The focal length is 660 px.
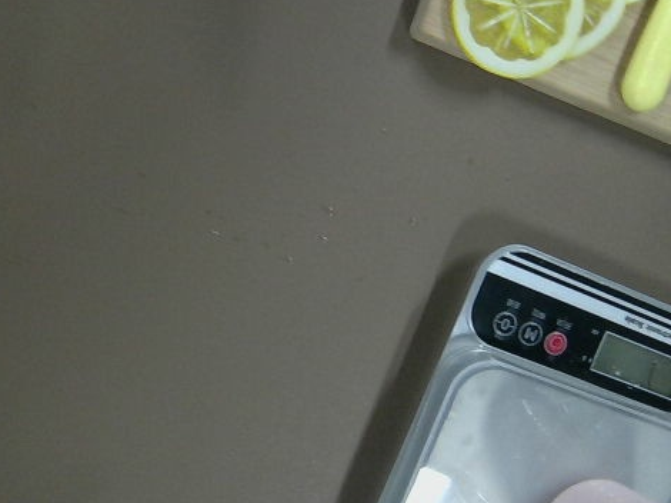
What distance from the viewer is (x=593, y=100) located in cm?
31.9

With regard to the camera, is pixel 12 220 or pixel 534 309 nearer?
pixel 12 220

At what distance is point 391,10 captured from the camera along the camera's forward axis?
0.310 m

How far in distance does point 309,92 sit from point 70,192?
11.8 centimetres

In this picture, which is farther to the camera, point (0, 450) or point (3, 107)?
point (0, 450)

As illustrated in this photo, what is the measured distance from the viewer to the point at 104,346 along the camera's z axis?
0.312m

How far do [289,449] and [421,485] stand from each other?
0.229 ft

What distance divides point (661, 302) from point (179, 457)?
26.8cm

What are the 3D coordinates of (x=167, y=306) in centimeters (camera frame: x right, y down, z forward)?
(-8.0, 2.6, 31.5)

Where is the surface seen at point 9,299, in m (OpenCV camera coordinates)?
(-0.151, 0.022, 0.300)

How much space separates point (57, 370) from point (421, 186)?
0.645ft

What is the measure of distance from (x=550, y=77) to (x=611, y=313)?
120mm

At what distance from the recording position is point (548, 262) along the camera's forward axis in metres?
0.325

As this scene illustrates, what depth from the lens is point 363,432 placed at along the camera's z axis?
34.5cm

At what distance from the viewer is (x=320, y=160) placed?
31.6 centimetres

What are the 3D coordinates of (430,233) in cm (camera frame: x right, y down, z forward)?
(4.7, -0.9, 33.3)

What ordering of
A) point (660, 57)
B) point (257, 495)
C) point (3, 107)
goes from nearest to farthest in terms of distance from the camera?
point (3, 107)
point (660, 57)
point (257, 495)

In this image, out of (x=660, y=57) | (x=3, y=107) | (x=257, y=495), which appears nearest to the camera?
(x=3, y=107)

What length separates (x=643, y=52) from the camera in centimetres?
31.0

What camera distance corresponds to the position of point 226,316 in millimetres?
321

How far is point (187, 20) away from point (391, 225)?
5.25 inches

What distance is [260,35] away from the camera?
0.988ft

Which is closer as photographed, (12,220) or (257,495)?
(12,220)
